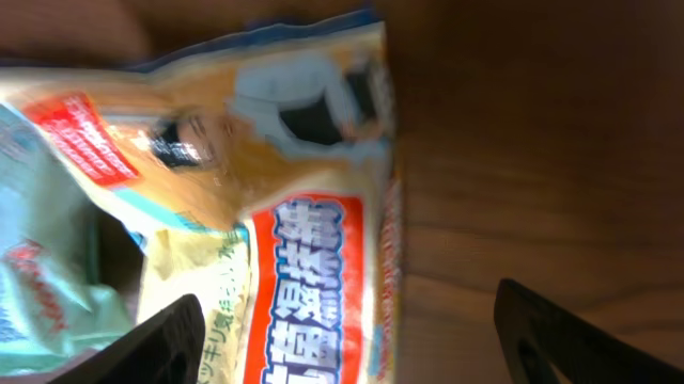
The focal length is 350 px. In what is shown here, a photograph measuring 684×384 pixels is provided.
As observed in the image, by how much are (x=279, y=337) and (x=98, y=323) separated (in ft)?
0.227

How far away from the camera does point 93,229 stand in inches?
5.63

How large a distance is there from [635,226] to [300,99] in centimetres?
18.4

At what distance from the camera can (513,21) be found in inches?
6.05

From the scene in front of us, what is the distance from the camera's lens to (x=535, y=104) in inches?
6.36

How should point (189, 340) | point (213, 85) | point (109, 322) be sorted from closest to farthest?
point (189, 340) → point (213, 85) → point (109, 322)

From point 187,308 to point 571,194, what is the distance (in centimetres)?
17.8

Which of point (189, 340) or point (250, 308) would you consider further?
point (250, 308)

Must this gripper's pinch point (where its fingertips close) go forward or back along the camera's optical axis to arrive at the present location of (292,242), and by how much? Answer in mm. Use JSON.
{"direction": "forward", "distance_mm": 27}

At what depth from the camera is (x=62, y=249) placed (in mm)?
120

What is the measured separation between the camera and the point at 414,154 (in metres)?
0.160

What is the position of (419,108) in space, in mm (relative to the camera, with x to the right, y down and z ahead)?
(36, -37, 157)

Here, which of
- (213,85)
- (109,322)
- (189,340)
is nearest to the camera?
(189,340)

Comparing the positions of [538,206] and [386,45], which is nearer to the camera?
[386,45]

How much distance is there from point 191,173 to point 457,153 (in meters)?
0.116

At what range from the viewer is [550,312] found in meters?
0.075

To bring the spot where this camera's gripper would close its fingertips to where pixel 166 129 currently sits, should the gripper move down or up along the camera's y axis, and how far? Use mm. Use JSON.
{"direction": "up", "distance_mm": 53}

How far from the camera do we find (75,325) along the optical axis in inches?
4.88

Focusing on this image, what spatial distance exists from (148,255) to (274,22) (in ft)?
0.355

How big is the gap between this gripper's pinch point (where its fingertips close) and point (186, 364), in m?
0.041

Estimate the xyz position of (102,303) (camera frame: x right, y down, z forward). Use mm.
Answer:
(-90, 43, 130)

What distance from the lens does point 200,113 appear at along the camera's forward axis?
0.106 metres

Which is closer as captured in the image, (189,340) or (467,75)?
(189,340)

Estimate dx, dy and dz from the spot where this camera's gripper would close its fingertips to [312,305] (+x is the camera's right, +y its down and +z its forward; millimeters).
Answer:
(-9, 6, 29)

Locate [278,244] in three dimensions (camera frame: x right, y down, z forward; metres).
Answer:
(-0.021, 0.019, 0.123)

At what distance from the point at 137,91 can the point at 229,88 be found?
2.7 cm

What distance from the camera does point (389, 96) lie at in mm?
153
